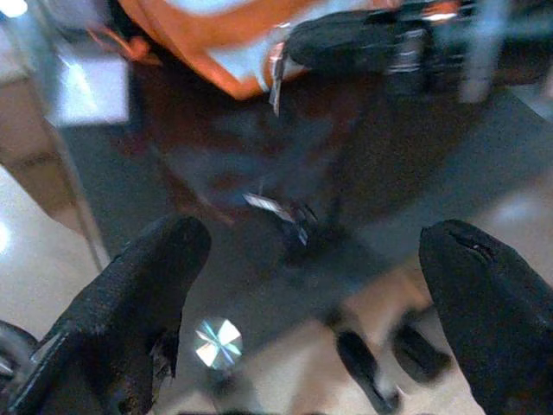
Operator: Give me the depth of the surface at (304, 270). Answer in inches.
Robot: 10.1 in.
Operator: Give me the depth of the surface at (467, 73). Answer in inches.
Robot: 6.5 in.
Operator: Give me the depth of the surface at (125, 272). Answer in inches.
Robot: 2.7 in.
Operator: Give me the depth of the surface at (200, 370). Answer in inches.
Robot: 8.6 in.
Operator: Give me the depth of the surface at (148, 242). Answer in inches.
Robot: 3.1 in.
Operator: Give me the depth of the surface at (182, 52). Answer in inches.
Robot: 11.6 in.
